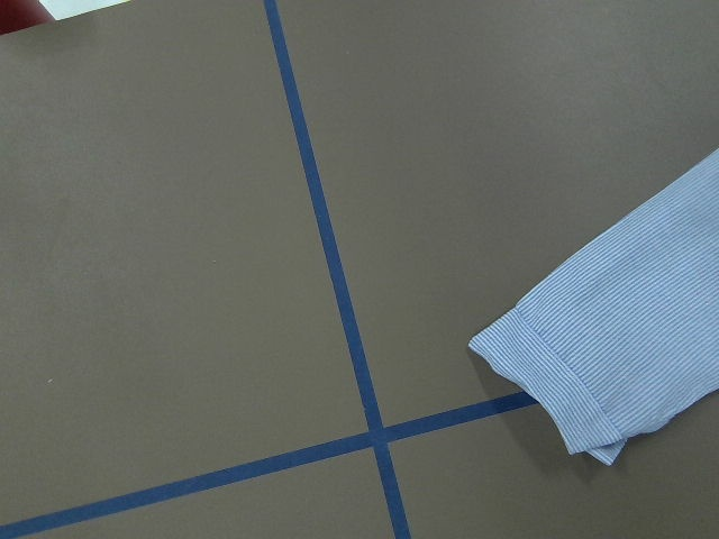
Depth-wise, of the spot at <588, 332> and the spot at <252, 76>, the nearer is the spot at <588, 332>.
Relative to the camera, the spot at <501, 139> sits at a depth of 398 mm.
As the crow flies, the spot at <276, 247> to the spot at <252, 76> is 146 mm.
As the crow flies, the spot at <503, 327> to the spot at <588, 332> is 54 mm.
